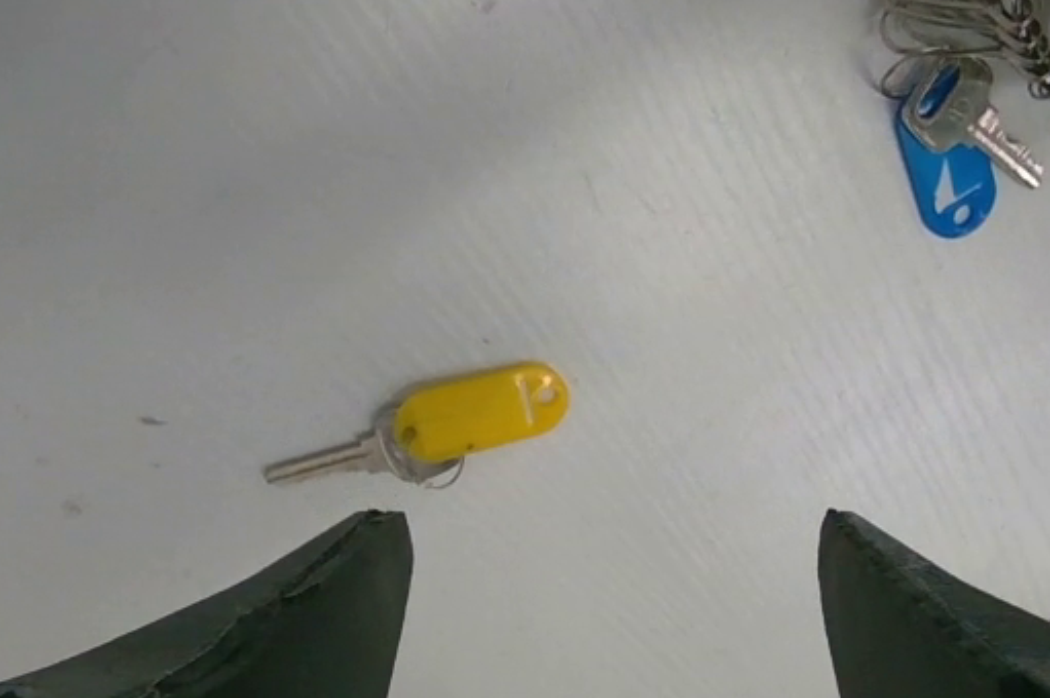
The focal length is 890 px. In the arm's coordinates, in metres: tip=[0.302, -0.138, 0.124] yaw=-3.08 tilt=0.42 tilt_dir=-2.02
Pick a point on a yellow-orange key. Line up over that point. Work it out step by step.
Yellow-orange key: at (459, 415)
Where the gripper would land: (533, 302)
Gap right in the picture ≈ -0.023 m
Gap up in the picture ≈ -0.029 m
Picture right, in the arm's axes = (cos(yaw), sin(yaw)) = (cos(-3.08), sin(-3.08)) = (-0.998, -0.062)
Picture up, in the arm's axes = (-sin(yaw), cos(yaw)) = (0.062, -0.998)
Move = gap right × picture right + gap up × picture up = -0.023 × (-0.998, -0.062) + (-0.029) × (0.062, -0.998) = (0.021, 0.030) m
Goal = tip + move = (0.302, -0.138) + (0.021, 0.030) = (0.323, -0.108) m
Length of the move = √(0.021² + 0.030²) = 0.037 m
Lined up before moving (within 0.02 m)? 0.037 ≥ 0.02, so no
